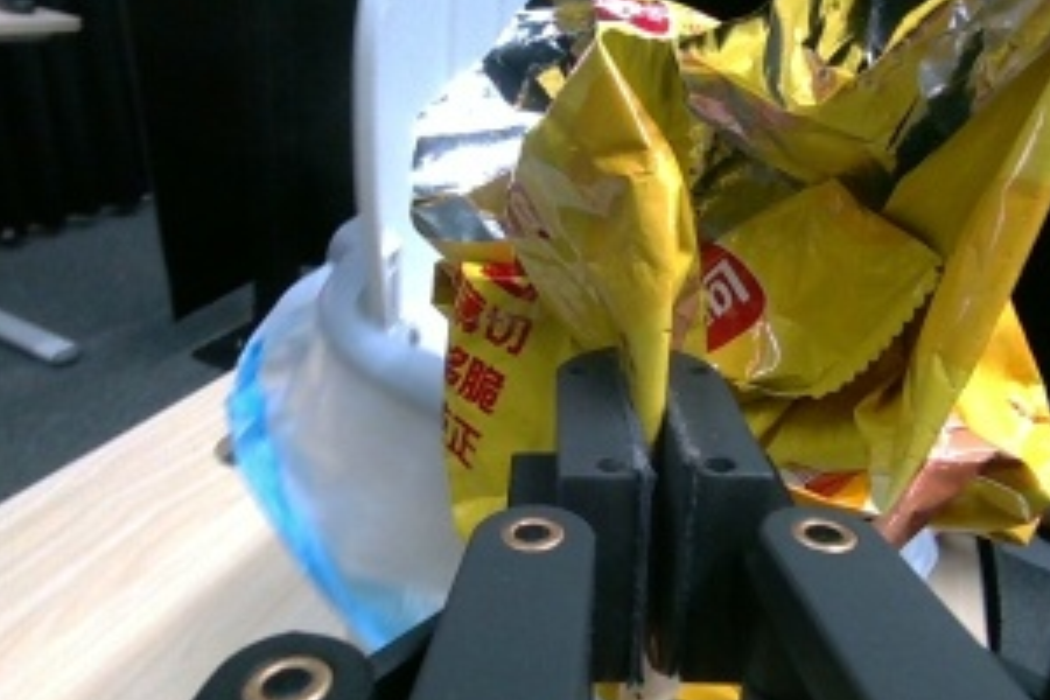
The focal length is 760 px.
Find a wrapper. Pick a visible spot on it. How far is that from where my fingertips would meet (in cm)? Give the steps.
Where the fingertips would meet: at (628, 411), depth: about 11.4 cm
Wrapper: at (757, 194), depth: about 12.7 cm
Forward = object depth - fingertip depth = 12.7 - 11.4 = 1.3 cm
Right of the fingertips: about 2.3 cm
Down from the fingertips: about -3.5 cm
Distance = sqrt(forward^2 + right^2 + down^2) = sqrt(1.3^2 + 2.3^2 + (-3.5)^2) = 4.4 cm
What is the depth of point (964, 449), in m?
0.110
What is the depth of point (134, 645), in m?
0.401
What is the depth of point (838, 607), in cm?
6.1
